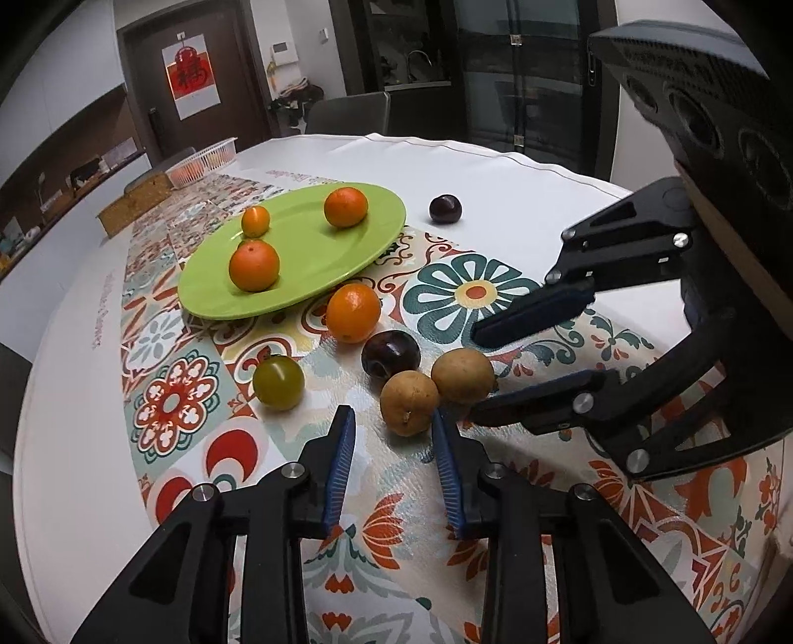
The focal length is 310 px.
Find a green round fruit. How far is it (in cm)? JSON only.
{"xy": [279, 383], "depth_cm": 14.1}
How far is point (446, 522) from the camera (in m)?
0.107
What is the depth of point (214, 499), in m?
0.061
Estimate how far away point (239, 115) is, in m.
1.635
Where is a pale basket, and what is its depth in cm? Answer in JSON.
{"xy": [203, 161], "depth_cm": 67.3}
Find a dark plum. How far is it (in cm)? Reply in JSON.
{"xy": [390, 354], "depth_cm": 14.2}
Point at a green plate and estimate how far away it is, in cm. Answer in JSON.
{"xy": [308, 293], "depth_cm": 18.2}
